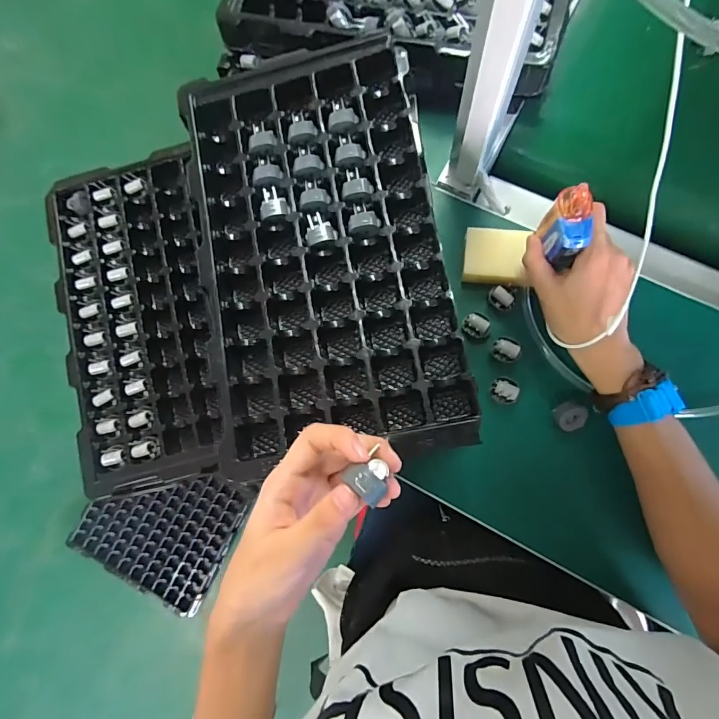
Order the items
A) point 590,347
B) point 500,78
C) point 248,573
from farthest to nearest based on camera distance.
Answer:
point 590,347 > point 500,78 > point 248,573

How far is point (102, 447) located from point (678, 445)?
0.529 meters

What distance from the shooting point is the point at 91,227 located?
472 mm

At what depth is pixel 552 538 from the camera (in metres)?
0.398

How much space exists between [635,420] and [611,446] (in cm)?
4.3

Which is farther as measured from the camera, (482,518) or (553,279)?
(482,518)

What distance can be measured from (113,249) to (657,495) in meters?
0.582

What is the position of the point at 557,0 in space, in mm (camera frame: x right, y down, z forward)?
(191, -346, 406)

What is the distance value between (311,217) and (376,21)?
0.252 metres

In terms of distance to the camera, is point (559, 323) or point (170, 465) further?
point (170, 465)

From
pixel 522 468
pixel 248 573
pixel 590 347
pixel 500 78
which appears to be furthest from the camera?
pixel 522 468

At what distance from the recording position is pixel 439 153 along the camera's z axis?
1.513 feet

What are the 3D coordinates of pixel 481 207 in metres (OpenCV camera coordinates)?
(0.136, -0.170, 0.472)

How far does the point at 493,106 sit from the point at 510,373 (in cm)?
23.8

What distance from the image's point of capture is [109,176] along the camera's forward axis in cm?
48.0

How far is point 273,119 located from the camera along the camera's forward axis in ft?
1.213

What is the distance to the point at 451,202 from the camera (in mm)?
468

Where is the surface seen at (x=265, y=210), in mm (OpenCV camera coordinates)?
(-82, -130, 369)

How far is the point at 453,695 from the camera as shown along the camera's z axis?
0.238 metres

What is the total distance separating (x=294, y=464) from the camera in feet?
0.802

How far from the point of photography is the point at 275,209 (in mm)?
371

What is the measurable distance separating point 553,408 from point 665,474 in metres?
0.098

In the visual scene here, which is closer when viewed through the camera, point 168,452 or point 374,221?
point 374,221
